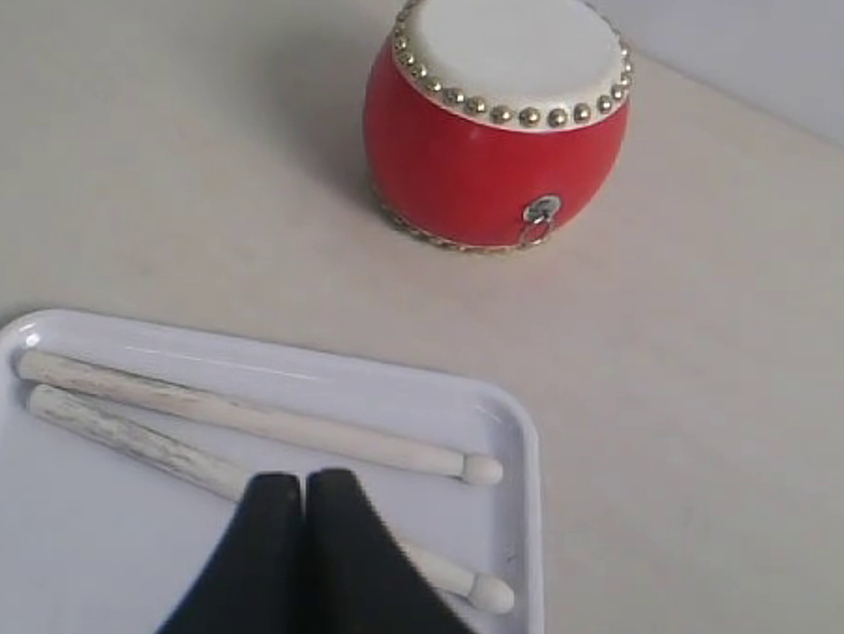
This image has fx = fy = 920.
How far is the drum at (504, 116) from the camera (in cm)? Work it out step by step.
True size ≈ 13.2 cm
Opposite edges: (366, 92), (622, 138)
Size in pixels = √((622 - 366)² + (138 - 92)²) = 260 px
Distance from the camera = focal length · true size / size in pixels = 920 · 13.2 / 260 = 46.7 cm
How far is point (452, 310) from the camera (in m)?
0.485
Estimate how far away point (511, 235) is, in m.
0.485
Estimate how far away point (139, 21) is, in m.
0.626
